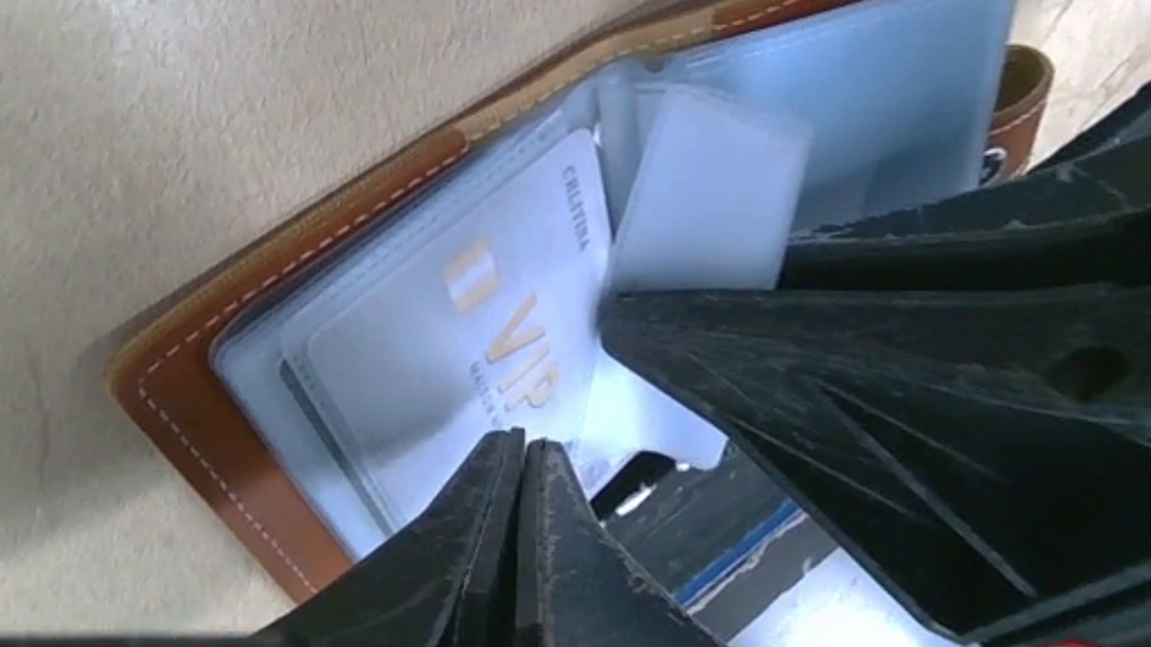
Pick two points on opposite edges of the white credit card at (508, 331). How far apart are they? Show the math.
Real size ≈ 5.2 cm
Edges: (343, 454), (606, 259)
Size in pixels = √((606 − 343)² + (454 − 259)²) = 327 px
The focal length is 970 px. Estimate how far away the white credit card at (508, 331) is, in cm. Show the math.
Distance = focal length × real size / size in pixels = 970 × 5.2 / 327 = 15.4 cm
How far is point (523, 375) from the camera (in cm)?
16.5
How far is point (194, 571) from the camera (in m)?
0.15
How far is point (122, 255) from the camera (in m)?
0.12
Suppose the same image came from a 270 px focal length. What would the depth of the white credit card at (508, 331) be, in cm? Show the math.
Distance = focal length × real size / size in pixels = 270 × 5.2 / 327 = 4.3 cm
